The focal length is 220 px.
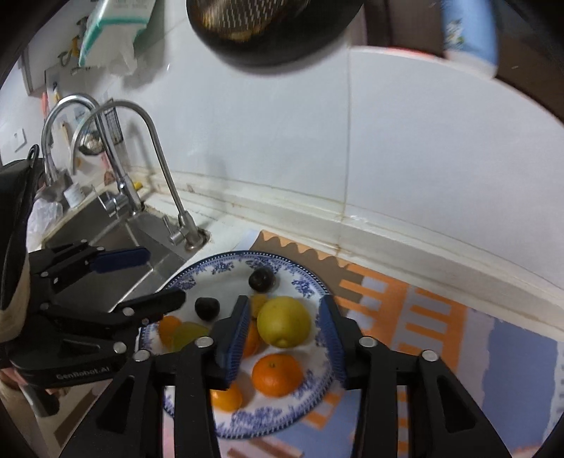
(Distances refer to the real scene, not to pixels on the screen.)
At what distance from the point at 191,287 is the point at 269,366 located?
5.78 inches

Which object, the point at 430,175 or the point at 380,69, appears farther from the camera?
the point at 430,175

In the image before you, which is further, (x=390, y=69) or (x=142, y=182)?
(x=142, y=182)

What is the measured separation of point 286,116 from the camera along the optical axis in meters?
0.220

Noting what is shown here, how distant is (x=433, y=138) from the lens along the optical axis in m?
0.151

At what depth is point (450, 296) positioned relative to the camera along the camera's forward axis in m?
0.204

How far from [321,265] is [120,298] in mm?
322

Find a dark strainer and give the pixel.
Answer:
(267, 28)

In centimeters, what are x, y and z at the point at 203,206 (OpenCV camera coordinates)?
(-15.8, -7.0, 39.5)

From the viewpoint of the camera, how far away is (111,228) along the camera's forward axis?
0.430 meters

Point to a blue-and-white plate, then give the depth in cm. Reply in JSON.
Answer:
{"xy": [302, 278], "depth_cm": 24.1}

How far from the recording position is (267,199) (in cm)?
31.3

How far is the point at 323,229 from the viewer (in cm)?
28.3

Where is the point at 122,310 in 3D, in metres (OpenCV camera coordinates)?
(-0.092, 0.039, 0.093)

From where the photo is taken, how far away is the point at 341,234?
273 millimetres

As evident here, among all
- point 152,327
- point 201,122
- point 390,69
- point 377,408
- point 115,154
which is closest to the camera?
point 377,408

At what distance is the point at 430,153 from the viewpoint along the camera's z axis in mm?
162

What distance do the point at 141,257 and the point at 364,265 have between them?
246 mm

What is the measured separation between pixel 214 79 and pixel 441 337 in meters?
0.421
